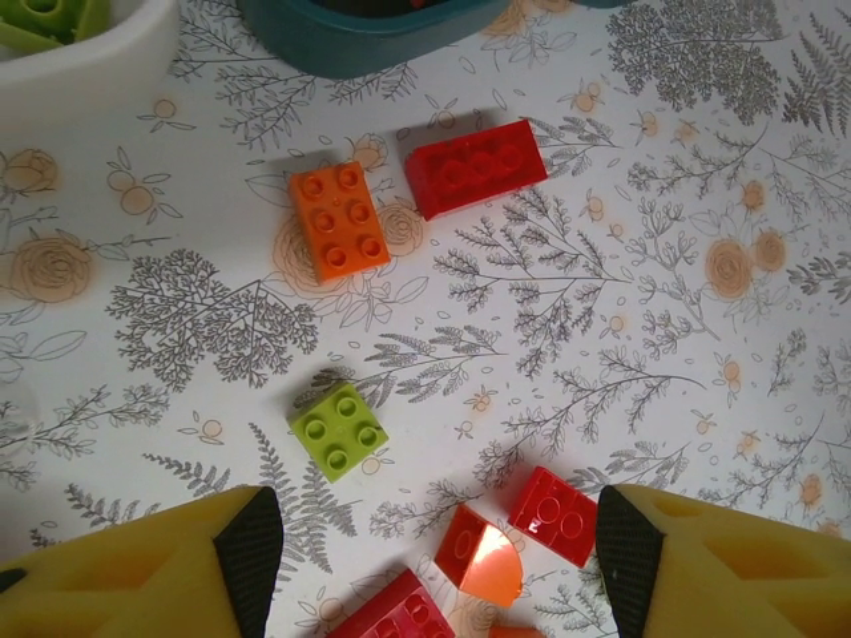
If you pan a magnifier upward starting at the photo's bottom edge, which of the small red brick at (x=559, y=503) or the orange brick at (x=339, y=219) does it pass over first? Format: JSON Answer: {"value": "the small red brick"}
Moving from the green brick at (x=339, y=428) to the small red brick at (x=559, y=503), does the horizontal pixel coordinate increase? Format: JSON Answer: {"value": "yes"}
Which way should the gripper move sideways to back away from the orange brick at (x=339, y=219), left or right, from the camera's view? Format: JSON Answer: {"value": "right"}
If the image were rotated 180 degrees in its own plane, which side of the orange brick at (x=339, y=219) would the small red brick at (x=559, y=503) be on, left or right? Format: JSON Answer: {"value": "left"}
